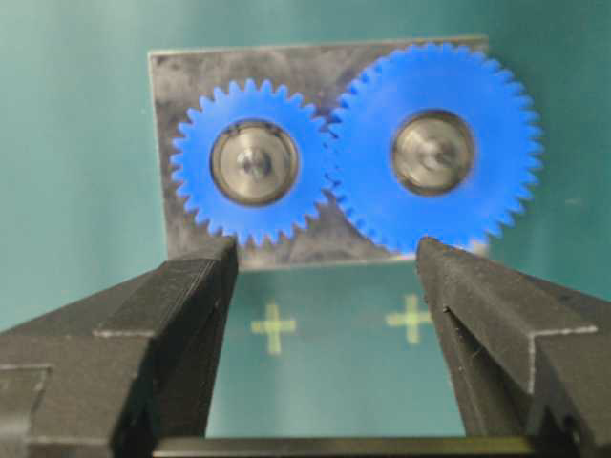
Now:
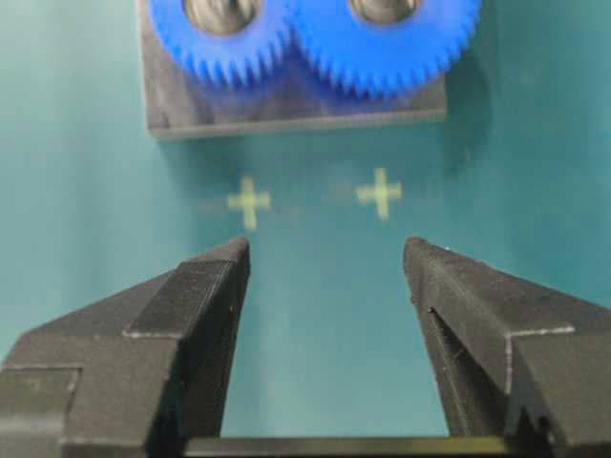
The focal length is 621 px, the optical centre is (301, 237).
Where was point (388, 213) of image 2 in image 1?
[417, 336]
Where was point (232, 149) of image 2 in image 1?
[257, 273]
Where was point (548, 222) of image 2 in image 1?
hidden
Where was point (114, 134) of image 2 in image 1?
[132, 257]
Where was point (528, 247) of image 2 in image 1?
hidden
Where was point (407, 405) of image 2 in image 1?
out of view
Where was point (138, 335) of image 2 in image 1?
on the gripper
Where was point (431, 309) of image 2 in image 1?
on the gripper
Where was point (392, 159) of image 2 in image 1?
hidden
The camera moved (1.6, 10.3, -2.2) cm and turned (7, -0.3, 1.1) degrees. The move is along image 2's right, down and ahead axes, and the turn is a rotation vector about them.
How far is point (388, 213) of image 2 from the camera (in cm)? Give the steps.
Same point in image 1: (417, 336)
Lens distortion: small
Without the rotation = (417, 336) rotated by (-7, 0.3, -1.1) degrees = (426, 414)
Shift in y = 414 - 213 = 201 px
Pixels from centre = 414 - 237 = 177 px
Depth = (focal length * move down - pixels from centre * move ahead) / shift = (621 * 10.3 - 177 * (-2.2)) / 201 = (6396.3 - (-389.4)) / 201 = 6785.7 / 201 = 33.8 cm
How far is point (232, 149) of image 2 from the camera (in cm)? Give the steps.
Same point in image 1: (257, 273)
Lens distortion: small
Without the rotation = (257, 273) rotated by (-7, 0.3, -1.1) degrees = (261, 351)
Shift in y = 351 - 149 = 202 px
Pixels from centre = 351 - 237 = 114 px
Depth = (focal length * move down - pixels from centre * move ahead) / shift = (621 * 10.3 - 114 * (-2.2)) / 202 = (6396.3 - (-250.8)) / 202 = 6647.1 / 202 = 32.9 cm
